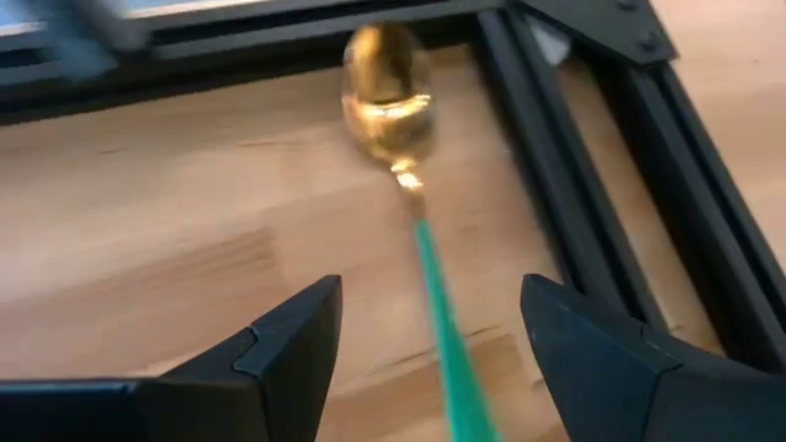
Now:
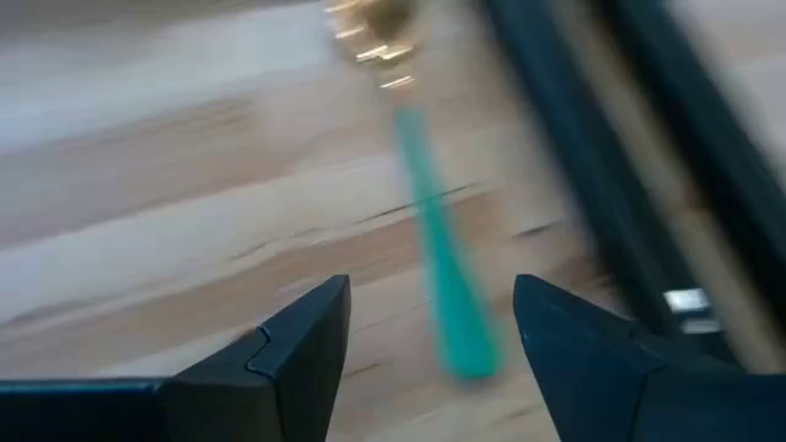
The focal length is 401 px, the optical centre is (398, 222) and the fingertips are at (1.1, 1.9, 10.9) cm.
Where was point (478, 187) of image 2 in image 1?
[498, 329]
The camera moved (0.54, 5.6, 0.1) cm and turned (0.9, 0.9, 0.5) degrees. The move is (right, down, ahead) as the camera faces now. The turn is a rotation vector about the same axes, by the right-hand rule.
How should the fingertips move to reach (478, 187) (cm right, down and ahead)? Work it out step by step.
In image 1: (498, 329)
Lens distortion: small
Corrected for the turn = (498, 329) rotated by (-0.9, -0.9, -0.5) degrees = (493, 335)
Parallax in y = 335 − 187 = 148 px
Pixels from centre = 335 − 222 = 113 px
Depth = (focal length × move down − pixels from centre × move ahead) ÷ parallax = (401 × 5.6 − 113 × 0.1) ÷ 148 = (2245.6 − 11.3) ÷ 148 = 2234.3 ÷ 148 = 15.1 cm
Right of the camera = (x − centre x) × depth ÷ focal length = (478 − 398) × 15.1 ÷ 401 = 3.0 cm
Down from the camera = (y − centre y) × depth ÷ focal length = (187 − 222) × 15.1 ÷ 401 = -1.3 cm
From the fingertips = (right, down, depth) − fingertips = (3.0, -1.3, 15.1) − (1.1, 1.9, 10.9) = (1.9, -3.2, 4.2) cm
Between the fingers? no
